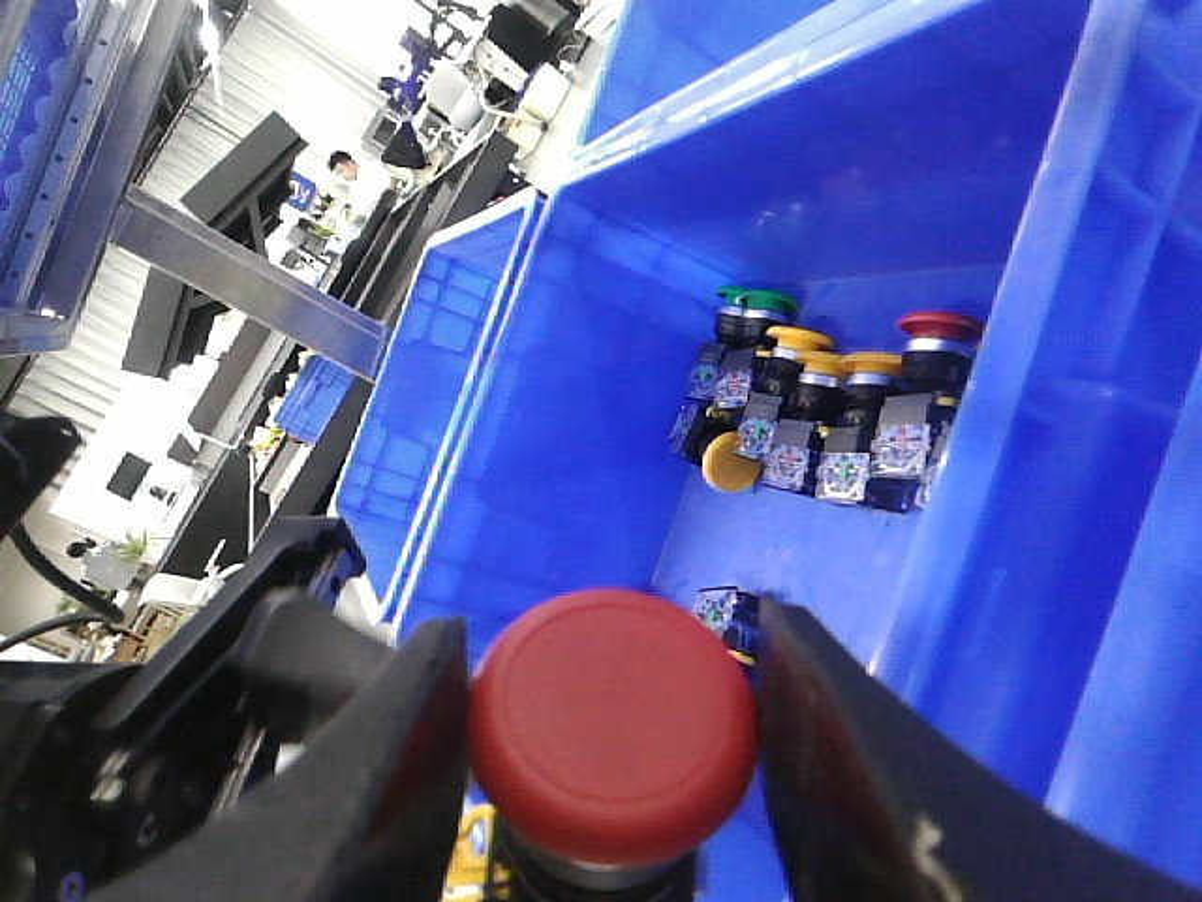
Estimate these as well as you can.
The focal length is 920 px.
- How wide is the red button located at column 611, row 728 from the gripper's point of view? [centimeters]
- 3.4 cm
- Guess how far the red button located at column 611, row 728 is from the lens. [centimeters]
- 10.7 cm
